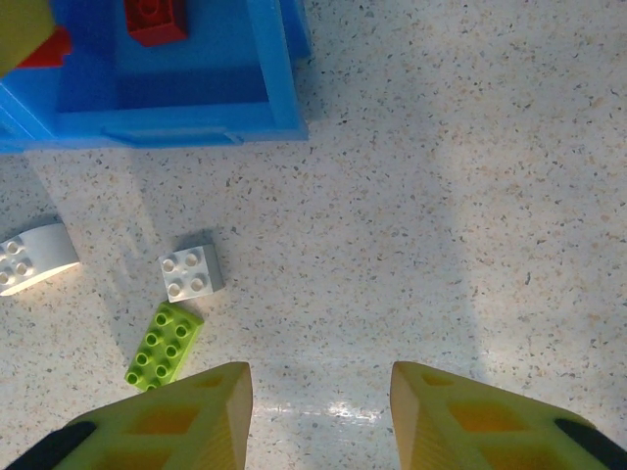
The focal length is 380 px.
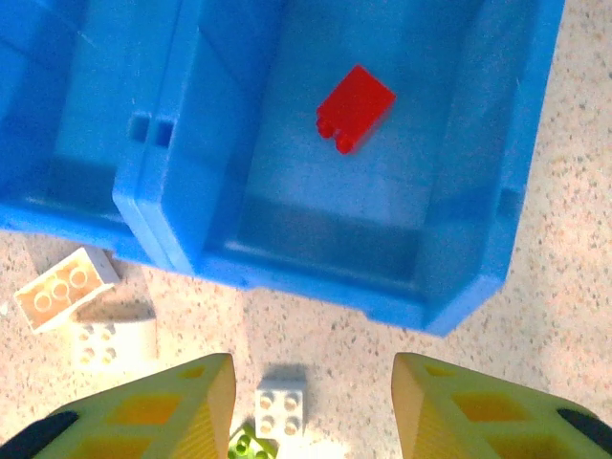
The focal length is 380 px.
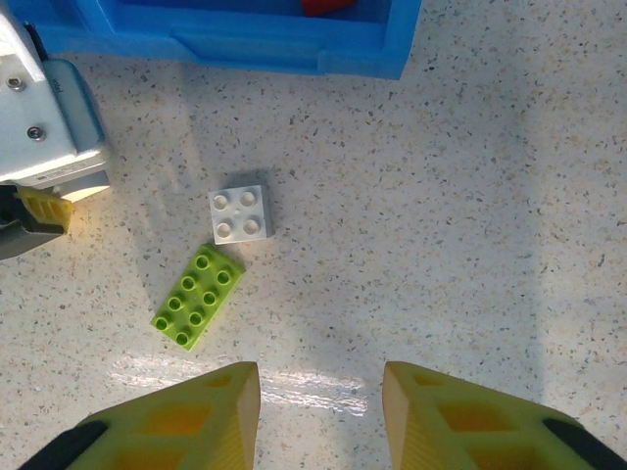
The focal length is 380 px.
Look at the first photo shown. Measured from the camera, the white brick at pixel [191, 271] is 9.7 inches away.
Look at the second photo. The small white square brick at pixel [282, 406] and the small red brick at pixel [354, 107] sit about 7.6 inches from each other.
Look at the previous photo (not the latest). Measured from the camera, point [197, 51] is 6.3 inches away.
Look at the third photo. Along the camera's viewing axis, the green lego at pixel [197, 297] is 9.4 inches out.
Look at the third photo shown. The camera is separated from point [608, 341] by 9.0 inches.
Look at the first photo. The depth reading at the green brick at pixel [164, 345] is 10.3 inches.
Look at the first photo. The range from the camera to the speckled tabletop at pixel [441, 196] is 9.5 inches.
